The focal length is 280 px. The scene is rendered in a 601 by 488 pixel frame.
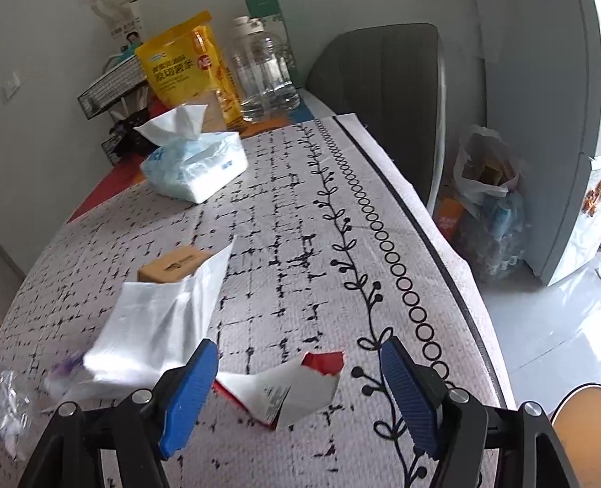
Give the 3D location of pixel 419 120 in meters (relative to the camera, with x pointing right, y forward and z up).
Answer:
(0.272, 0.565, 0.290)

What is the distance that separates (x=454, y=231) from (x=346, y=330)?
1068 millimetres

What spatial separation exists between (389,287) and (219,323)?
11.0 cm

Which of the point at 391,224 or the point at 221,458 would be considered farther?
the point at 391,224

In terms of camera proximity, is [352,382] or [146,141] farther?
[146,141]

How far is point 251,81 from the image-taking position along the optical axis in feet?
1.600

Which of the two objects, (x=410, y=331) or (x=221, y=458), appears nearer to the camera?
(x=221, y=458)

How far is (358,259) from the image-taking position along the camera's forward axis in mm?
185

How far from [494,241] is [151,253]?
3.300 ft

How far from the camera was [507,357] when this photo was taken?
26.96 inches

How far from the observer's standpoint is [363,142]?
33.3 cm

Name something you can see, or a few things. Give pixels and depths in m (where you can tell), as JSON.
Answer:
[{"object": "small brown cardboard box", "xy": [172, 264]}, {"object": "white plastic bag", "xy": [156, 324], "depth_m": 0.109}, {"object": "tissue pack", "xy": [195, 165], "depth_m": 0.288}, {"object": "torn red-and-white wrapper", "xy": [289, 387], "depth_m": 0.130}, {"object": "grey chair", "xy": [389, 90], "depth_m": 0.639}, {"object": "fridge", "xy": [572, 113]}]

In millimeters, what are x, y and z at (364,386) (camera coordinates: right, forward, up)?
(32, 121, -69)

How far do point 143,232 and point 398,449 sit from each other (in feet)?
1.087

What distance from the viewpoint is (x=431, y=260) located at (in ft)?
0.555

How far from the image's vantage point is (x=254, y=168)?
1.120ft

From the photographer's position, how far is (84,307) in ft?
0.747

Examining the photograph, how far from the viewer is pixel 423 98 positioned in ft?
1.727
